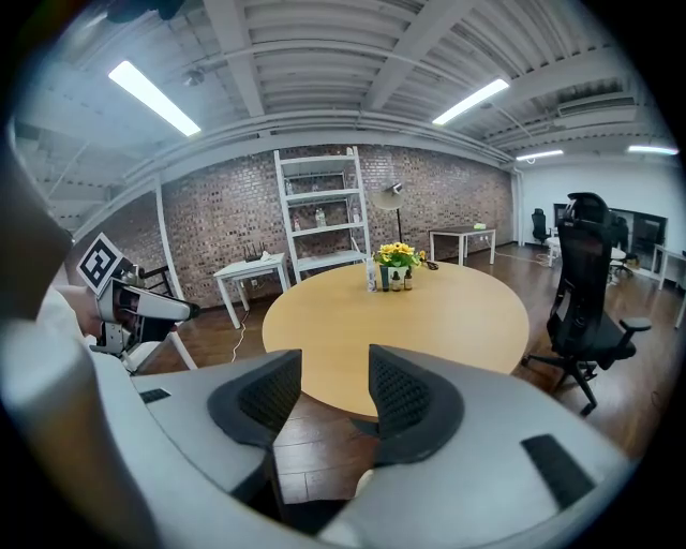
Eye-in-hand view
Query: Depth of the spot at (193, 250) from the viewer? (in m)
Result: Around 2.17 meters.
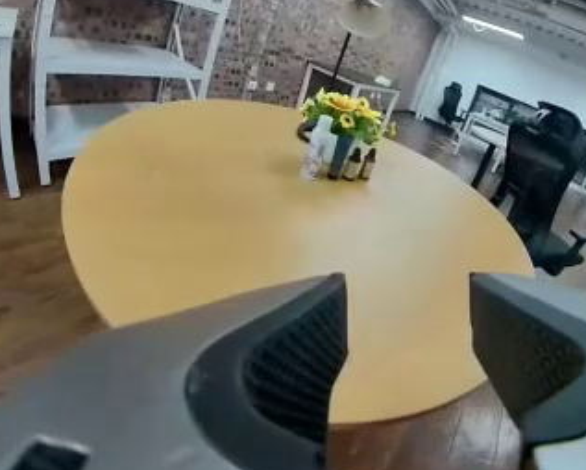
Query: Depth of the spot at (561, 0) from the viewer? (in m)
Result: Around 1.51 meters.
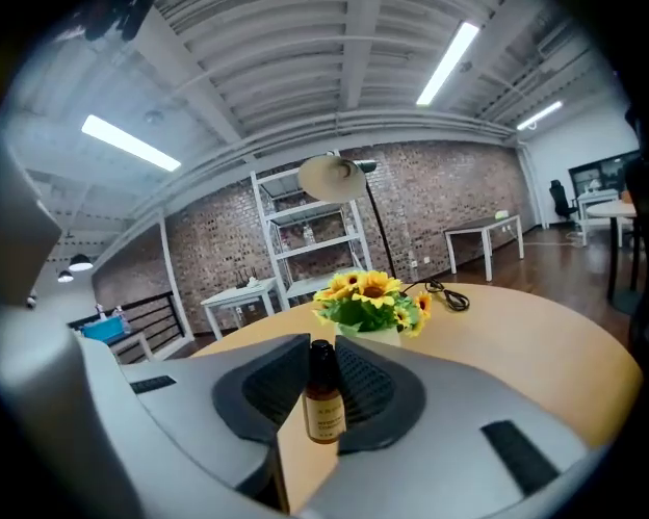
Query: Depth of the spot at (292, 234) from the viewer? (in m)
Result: Around 2.26 meters.
